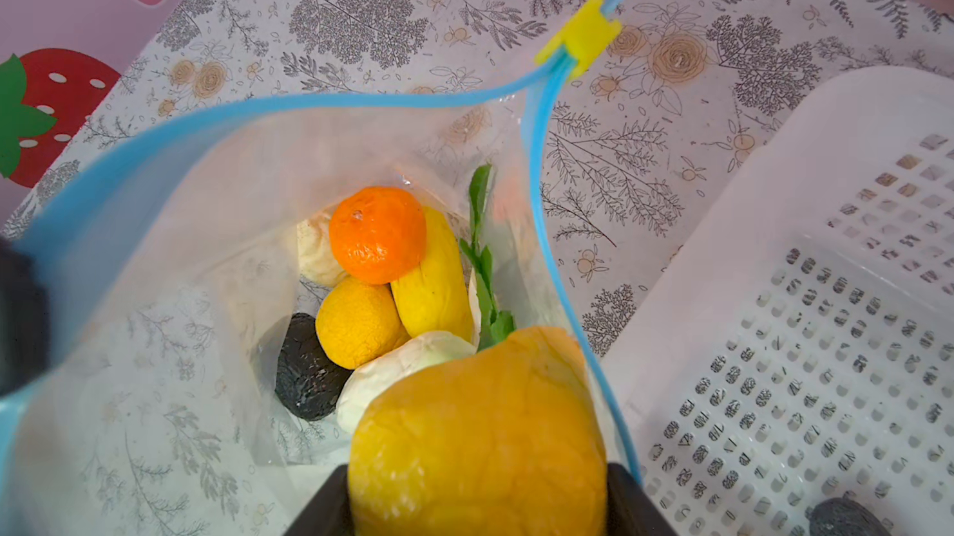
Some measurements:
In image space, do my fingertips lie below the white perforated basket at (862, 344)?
yes
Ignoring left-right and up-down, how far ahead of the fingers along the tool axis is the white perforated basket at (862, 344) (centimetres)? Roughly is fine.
about 14 centimetres
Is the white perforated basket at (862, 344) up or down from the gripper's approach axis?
down
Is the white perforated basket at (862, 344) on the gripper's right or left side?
right
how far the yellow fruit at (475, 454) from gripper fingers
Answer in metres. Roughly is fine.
about 0.02 metres
